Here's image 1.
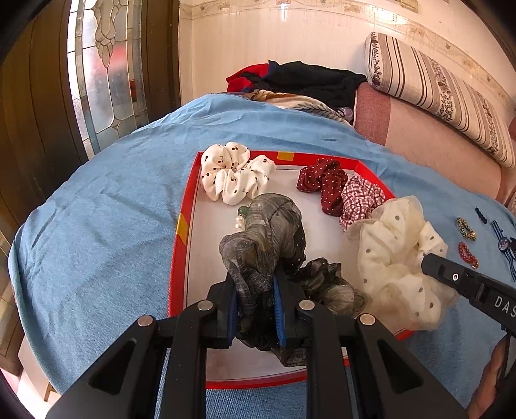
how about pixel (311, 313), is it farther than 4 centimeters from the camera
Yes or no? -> yes
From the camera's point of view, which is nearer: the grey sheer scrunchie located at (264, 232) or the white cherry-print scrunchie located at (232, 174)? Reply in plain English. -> The grey sheer scrunchie located at (264, 232) and the white cherry-print scrunchie located at (232, 174) differ in depth, and the closer of them is the grey sheer scrunchie.
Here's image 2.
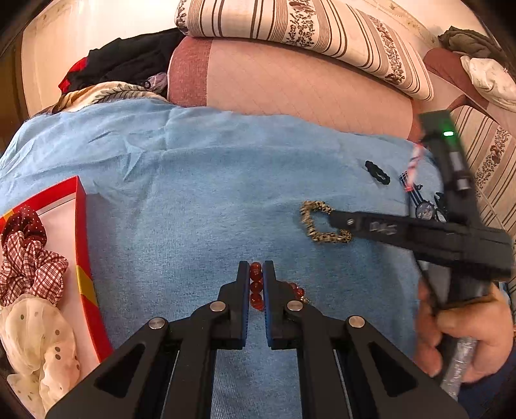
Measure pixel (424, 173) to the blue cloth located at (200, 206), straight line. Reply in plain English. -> Going straight from pixel (424, 173) to the blue cloth located at (200, 206) covers 53.8 centimeters.
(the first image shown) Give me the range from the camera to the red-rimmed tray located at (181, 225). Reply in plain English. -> The red-rimmed tray located at (181, 225) lies at roughly 16.2 centimeters from the camera.
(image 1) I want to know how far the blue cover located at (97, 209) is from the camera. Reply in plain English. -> From the lens, the blue cover located at (97, 209) is about 20.2 centimeters away.
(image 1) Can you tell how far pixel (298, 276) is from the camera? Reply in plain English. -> Looking through the camera, pixel (298, 276) is about 11.5 centimeters away.
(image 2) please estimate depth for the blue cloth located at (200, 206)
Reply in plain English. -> The distance from the camera to the blue cloth located at (200, 206) is 19.6 centimeters.
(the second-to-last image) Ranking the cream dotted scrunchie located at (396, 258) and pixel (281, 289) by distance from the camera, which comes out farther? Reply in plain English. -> Of the cream dotted scrunchie located at (396, 258) and pixel (281, 289), the one with the larger depth is the cream dotted scrunchie located at (396, 258).
